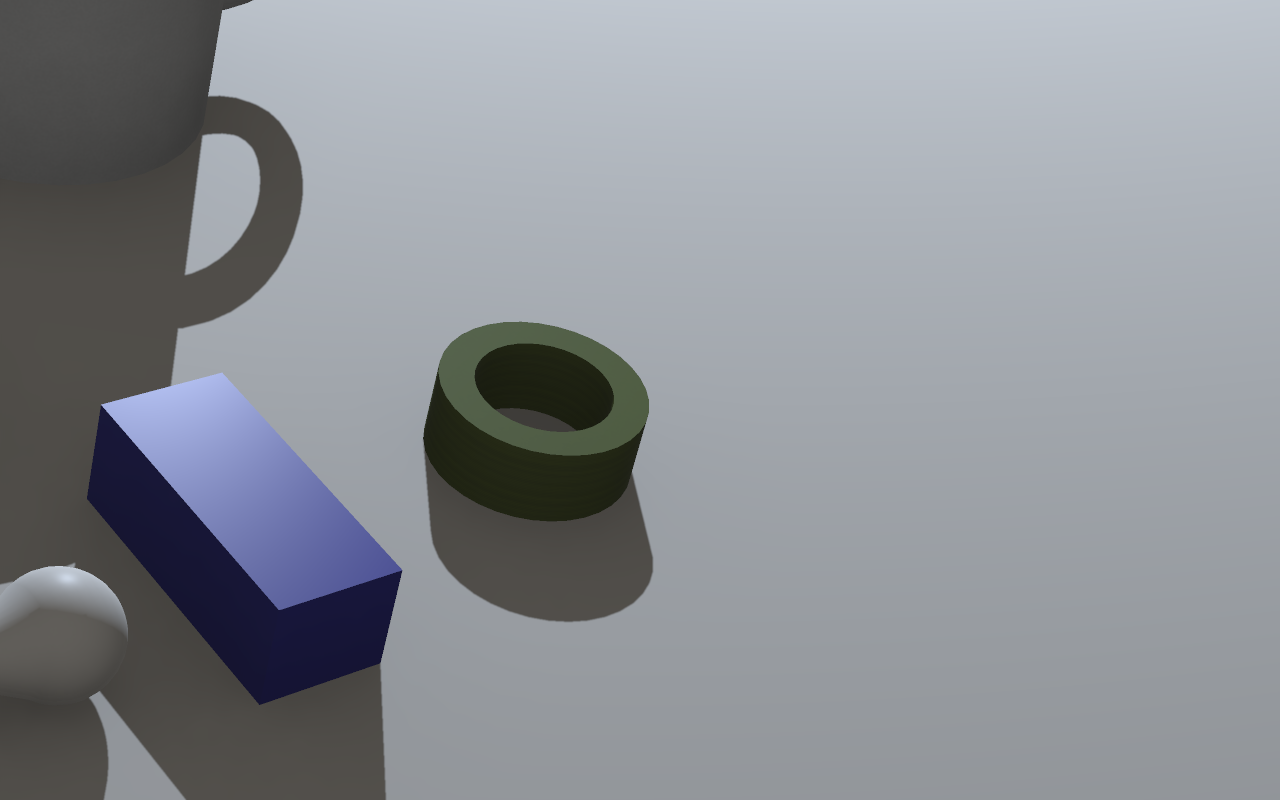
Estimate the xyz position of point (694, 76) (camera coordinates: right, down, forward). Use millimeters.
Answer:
(15, -90, 835)

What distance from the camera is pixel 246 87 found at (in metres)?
0.778

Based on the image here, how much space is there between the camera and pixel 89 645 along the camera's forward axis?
22.45 inches

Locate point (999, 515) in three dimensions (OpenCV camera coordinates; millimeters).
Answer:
(85, 27, 704)

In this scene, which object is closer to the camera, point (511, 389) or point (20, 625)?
point (20, 625)

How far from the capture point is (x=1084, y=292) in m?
0.791

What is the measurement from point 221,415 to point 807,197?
22.3cm

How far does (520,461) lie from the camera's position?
0.654 metres

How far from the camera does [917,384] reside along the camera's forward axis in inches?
29.12

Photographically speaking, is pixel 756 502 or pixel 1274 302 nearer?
pixel 756 502

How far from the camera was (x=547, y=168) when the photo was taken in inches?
30.69

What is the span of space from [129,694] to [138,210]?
6.64 inches

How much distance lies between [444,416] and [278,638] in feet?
0.296

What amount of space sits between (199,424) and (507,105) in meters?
0.204

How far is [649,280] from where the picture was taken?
29.49 inches

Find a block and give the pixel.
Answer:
[242,536]

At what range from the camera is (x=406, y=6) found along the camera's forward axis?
32.65 inches
